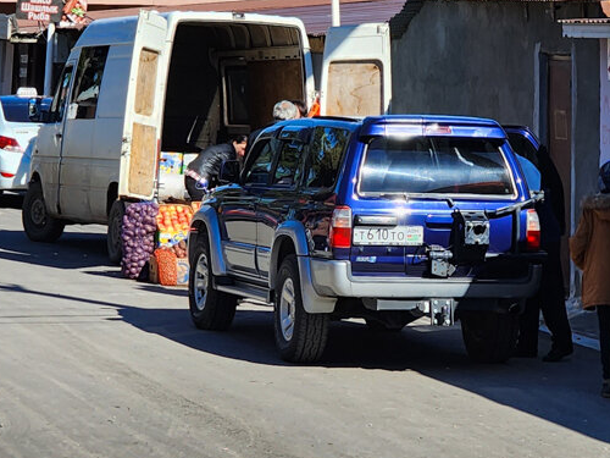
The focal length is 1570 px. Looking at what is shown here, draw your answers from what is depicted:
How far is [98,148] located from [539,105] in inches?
215

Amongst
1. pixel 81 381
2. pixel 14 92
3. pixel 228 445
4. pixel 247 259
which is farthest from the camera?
pixel 14 92

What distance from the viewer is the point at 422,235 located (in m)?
12.3

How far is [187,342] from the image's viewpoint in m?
13.9

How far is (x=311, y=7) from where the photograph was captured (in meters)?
28.0

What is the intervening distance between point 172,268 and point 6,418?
7813 mm

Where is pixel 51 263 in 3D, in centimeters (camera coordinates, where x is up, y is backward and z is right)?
(-42, -1976, -310)

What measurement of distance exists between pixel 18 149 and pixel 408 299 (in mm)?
15096

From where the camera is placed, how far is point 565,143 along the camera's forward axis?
18147 mm

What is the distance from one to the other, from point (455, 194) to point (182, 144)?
30.1ft

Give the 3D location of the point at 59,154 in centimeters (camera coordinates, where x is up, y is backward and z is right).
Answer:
(98, -2088, -319)

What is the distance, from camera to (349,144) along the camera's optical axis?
12.5 metres

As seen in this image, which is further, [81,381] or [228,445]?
[81,381]

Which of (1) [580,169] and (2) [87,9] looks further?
(2) [87,9]

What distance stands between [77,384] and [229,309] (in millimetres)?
3229

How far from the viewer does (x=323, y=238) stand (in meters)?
12.3

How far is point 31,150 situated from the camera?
26.2m

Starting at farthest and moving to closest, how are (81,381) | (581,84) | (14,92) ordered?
1. (14,92)
2. (581,84)
3. (81,381)

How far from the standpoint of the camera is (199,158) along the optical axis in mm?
17957

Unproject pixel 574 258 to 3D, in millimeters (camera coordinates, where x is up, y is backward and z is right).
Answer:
(-225, -11832, 2046)

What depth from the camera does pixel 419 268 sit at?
12.3 meters

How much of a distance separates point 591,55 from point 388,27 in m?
3.36

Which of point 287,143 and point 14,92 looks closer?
point 287,143
